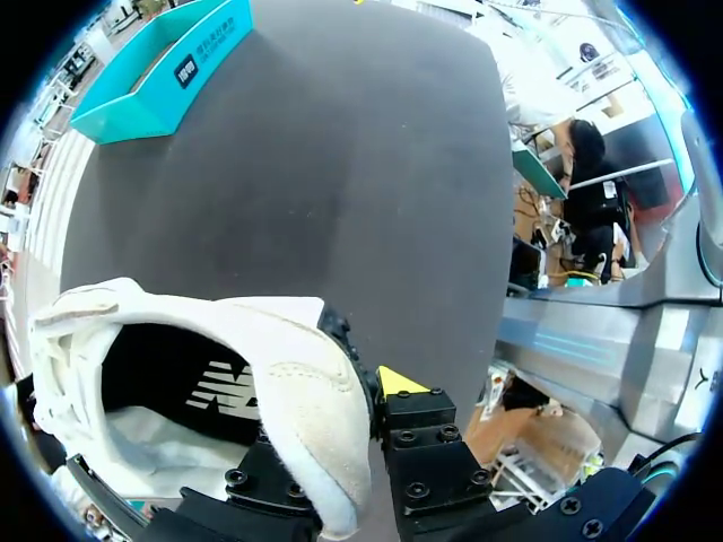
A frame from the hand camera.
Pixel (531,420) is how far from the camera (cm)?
128.4 centimetres
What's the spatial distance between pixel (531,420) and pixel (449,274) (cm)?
194.4 centimetres
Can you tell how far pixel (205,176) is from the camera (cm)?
28.7 centimetres
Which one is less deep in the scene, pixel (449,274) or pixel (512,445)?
pixel (449,274)
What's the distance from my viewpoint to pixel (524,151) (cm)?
80.3 centimetres
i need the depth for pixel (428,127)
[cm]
35.0 centimetres
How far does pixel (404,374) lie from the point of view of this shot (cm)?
33.8 centimetres
